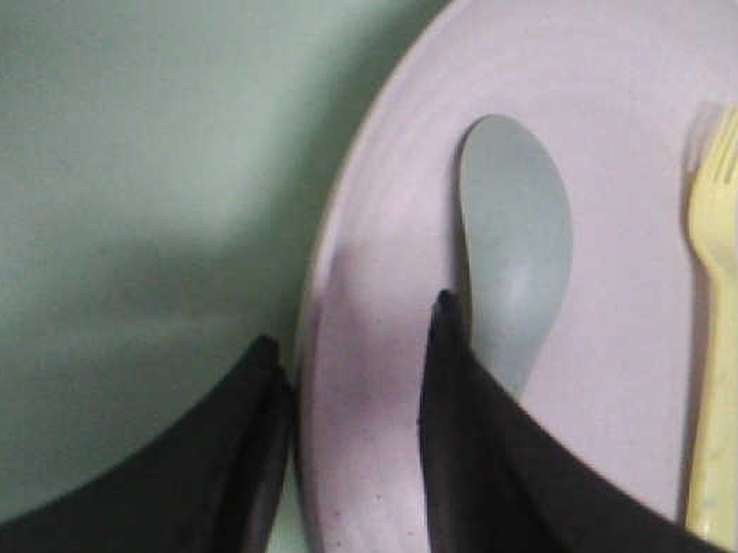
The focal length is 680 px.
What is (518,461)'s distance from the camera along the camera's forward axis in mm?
85

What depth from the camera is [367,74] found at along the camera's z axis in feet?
0.522

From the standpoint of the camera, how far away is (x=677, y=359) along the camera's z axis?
22.4 cm

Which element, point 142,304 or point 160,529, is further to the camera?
point 142,304

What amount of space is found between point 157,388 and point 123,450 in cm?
1.2

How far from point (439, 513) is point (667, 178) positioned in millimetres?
153

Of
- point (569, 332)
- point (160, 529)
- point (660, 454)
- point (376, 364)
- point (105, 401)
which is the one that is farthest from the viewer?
point (660, 454)

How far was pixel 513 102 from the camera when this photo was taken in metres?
0.182

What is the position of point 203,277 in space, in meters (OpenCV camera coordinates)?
(-0.033, 0.000, 0.138)

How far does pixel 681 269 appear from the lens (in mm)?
226

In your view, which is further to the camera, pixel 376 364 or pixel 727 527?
pixel 727 527

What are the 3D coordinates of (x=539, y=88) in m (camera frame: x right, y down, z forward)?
(0.047, -0.052, 0.187)

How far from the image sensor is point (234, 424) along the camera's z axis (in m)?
0.092

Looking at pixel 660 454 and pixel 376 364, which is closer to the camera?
pixel 376 364

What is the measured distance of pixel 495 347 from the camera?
0.549 ft

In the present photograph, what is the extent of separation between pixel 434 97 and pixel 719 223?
123 millimetres

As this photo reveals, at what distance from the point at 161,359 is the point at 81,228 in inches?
1.13

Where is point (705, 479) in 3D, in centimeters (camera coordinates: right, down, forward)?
(10.5, 6.3, 22.1)

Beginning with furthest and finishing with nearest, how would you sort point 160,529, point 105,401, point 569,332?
1. point 569,332
2. point 105,401
3. point 160,529

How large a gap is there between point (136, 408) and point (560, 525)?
3.43 inches

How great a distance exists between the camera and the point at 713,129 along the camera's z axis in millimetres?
231

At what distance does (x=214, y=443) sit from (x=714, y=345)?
19.2 centimetres

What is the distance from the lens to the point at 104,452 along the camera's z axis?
0.128 meters
